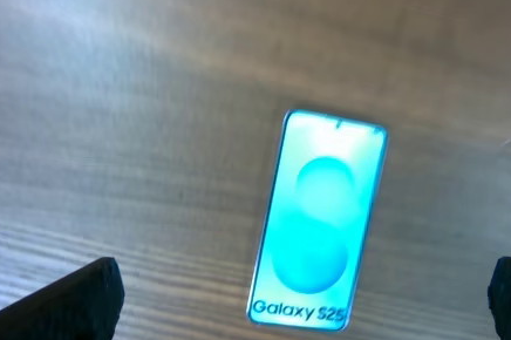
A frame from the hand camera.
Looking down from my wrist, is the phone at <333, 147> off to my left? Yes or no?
No
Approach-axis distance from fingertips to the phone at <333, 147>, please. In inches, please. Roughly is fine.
6
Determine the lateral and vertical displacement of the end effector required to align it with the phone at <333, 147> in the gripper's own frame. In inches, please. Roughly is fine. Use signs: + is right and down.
1, 2
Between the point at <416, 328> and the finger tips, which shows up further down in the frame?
The point at <416, 328>
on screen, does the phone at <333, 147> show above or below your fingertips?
Above
